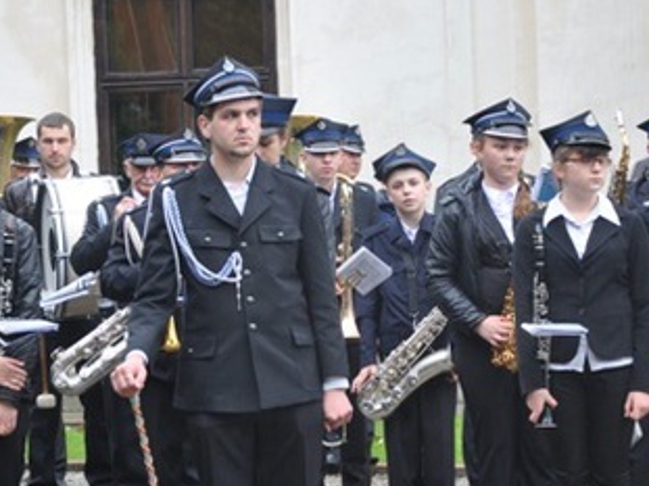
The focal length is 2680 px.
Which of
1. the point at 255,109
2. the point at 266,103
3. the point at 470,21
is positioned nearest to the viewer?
the point at 255,109

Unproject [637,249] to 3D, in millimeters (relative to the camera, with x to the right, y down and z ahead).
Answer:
(1249, 25, 10729)

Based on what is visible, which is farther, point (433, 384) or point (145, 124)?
point (145, 124)

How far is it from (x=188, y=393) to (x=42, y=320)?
2.89 feet

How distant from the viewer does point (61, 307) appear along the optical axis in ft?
43.9

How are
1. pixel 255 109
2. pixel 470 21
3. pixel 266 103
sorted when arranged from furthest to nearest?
pixel 470 21 → pixel 266 103 → pixel 255 109

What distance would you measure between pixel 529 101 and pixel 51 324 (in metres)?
10.6

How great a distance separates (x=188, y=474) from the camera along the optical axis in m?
12.9

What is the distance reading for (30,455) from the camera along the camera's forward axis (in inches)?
575

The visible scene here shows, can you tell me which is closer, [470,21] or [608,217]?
[608,217]

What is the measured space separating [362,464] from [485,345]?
260cm

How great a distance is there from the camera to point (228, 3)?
2085cm

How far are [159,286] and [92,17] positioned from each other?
1150cm

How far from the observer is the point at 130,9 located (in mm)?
20954

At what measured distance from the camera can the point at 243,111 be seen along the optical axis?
957cm

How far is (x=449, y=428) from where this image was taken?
12692 millimetres

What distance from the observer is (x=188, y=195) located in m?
9.66

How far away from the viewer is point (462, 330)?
1158 centimetres

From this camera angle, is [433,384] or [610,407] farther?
[433,384]

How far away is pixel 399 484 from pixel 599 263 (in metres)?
2.51

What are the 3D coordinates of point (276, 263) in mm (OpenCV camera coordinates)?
(-172, 75, 9593)

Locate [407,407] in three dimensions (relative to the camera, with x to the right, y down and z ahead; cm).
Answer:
(40, 79, 1283)

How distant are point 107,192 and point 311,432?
162 inches
